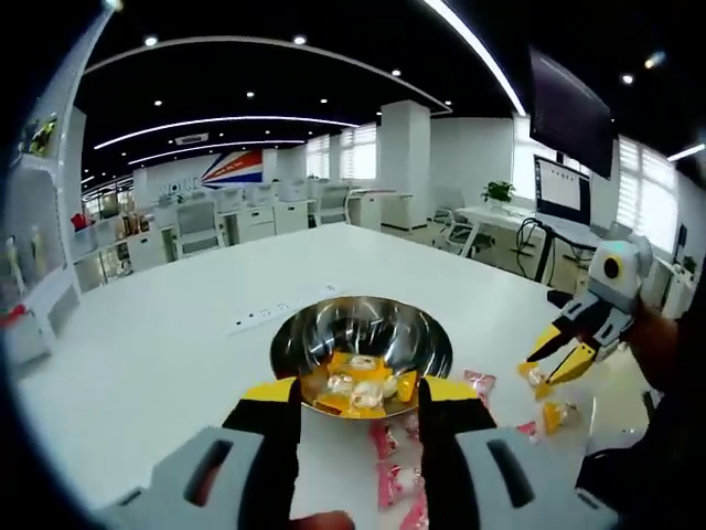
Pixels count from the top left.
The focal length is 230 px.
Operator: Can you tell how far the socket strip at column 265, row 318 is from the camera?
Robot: around 0.429 m
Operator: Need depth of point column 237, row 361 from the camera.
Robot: around 0.313 m
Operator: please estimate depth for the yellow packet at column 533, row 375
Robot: around 0.254 m
